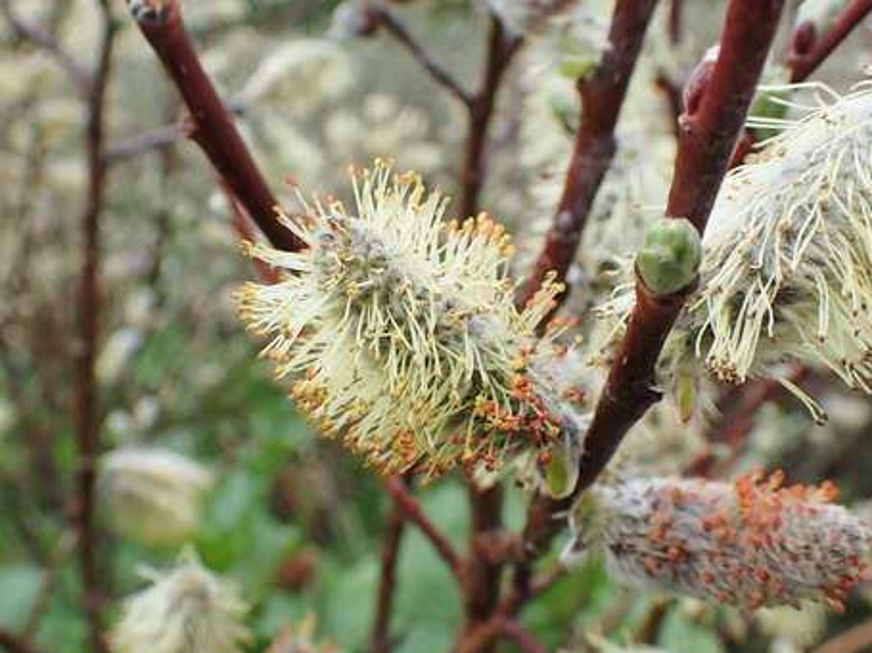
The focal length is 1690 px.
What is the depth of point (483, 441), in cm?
17.3
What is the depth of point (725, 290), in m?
0.164
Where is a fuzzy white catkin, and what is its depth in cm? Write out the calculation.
Position in the image: (418, 337)
Edge pixels: (284, 223), (575, 475)
Apparent size = √((575 - 284)² + (475 - 223)²) = 385 px
Actual size ≈ 4.0 cm
Depth = focal length · actual size / apparent size = 1690 · 4.0 / 385 = 17.6 cm
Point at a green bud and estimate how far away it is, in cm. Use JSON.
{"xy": [669, 255], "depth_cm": 14.8}
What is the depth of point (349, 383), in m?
0.173
